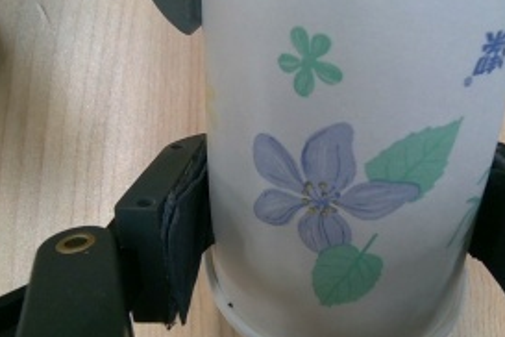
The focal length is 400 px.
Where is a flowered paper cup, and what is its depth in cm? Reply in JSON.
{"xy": [367, 26], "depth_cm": 4.5}
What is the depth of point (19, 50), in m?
0.142
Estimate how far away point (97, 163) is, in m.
0.141
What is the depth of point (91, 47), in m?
0.147
